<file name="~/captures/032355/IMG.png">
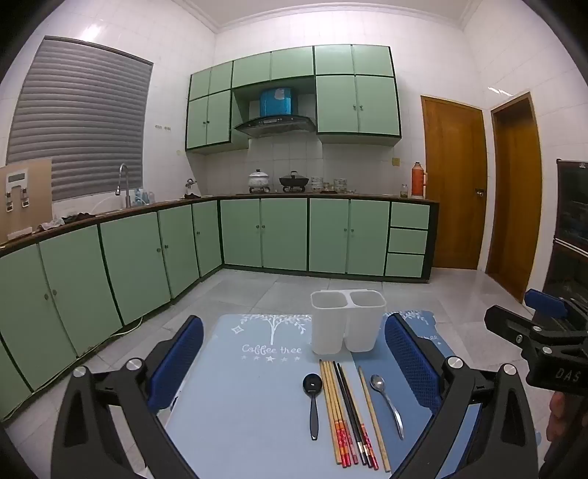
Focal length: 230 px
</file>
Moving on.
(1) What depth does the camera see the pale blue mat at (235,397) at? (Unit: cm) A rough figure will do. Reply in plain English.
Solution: The distance from the camera to the pale blue mat at (235,397) is 32 cm.
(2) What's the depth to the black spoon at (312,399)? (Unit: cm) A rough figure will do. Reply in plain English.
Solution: Seen from the camera, the black spoon at (312,399) lies at a depth of 32 cm.
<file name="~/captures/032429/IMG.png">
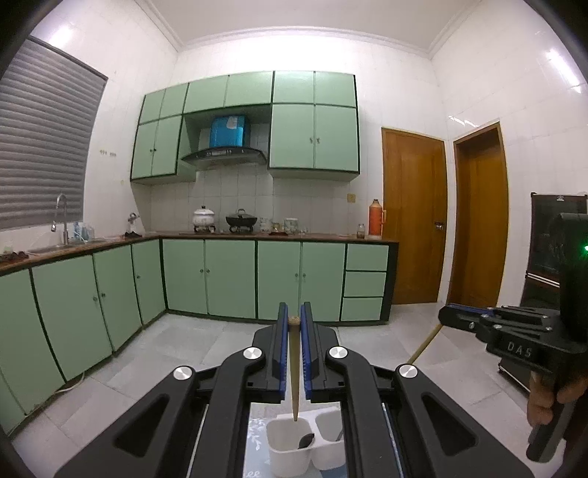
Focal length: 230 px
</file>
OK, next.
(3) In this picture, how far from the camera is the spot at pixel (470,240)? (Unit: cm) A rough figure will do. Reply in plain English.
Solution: In camera coordinates, the spot at pixel (470,240) has a depth of 206 cm.
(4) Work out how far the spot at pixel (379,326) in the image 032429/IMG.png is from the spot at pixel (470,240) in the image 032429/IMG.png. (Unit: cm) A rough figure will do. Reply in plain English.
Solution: The spot at pixel (379,326) in the image 032429/IMG.png and the spot at pixel (470,240) in the image 032429/IMG.png sit about 154 cm from each other.
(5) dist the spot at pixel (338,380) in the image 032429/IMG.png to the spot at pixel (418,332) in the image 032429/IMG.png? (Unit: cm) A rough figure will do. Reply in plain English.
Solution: Taking depth into account, the spot at pixel (338,380) in the image 032429/IMG.png and the spot at pixel (418,332) in the image 032429/IMG.png are 208 cm apart.
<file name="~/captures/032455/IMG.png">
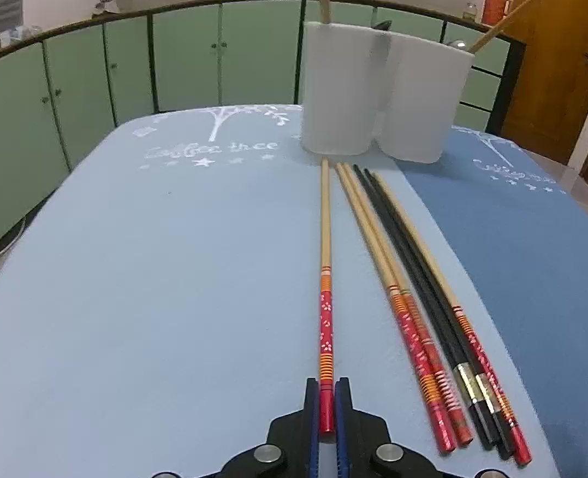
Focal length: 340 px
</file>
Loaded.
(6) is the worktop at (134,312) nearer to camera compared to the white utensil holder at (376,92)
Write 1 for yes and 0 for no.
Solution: 1
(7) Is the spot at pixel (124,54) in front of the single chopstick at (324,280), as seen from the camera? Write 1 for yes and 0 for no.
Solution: 0
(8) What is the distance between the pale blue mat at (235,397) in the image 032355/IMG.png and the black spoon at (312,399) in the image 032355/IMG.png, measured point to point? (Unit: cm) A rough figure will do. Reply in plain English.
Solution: Straight-line distance, the pale blue mat at (235,397) in the image 032355/IMG.png to the black spoon at (312,399) in the image 032355/IMG.png: 13 cm.
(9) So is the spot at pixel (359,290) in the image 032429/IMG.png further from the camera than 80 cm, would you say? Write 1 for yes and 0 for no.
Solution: 1
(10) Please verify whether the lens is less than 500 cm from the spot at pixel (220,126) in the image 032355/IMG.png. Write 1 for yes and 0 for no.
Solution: 1
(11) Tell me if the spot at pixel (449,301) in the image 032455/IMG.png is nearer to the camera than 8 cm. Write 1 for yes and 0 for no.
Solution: 0
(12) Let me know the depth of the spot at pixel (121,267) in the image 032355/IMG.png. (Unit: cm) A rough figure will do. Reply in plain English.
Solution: Along the camera's viewing axis, the spot at pixel (121,267) in the image 032355/IMG.png is 111 cm out.
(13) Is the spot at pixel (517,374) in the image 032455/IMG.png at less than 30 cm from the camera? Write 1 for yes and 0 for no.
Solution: 1
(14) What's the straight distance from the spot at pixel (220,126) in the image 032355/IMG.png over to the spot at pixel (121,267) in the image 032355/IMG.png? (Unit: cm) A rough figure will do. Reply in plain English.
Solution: Between the spot at pixel (220,126) in the image 032355/IMG.png and the spot at pixel (121,267) in the image 032355/IMG.png, the distance is 177 cm.
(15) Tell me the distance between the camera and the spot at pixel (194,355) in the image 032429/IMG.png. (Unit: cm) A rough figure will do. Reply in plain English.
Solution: The spot at pixel (194,355) in the image 032429/IMG.png sits 132 cm from the camera.
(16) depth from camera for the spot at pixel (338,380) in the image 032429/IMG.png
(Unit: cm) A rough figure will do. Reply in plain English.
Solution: In camera coordinates, the spot at pixel (338,380) in the image 032429/IMG.png has a depth of 7 cm.
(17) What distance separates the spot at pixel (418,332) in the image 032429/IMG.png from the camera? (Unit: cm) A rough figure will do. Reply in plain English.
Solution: The z-distance from the camera to the spot at pixel (418,332) in the image 032429/IMG.png is 166 cm.
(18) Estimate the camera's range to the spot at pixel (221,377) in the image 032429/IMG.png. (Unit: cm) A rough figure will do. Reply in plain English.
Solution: Measured from the camera, the spot at pixel (221,377) in the image 032429/IMG.png is 6 cm away.
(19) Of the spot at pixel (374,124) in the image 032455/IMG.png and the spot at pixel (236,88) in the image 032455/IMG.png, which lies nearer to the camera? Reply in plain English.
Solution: The nearer to the camera, of the spot at pixel (374,124) in the image 032455/IMG.png and the spot at pixel (236,88) in the image 032455/IMG.png, is the spot at pixel (374,124) in the image 032455/IMG.png.
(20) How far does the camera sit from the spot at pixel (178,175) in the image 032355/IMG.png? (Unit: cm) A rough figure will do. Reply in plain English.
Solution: The estimated depth of the spot at pixel (178,175) in the image 032355/IMG.png from the camera is 225 cm.
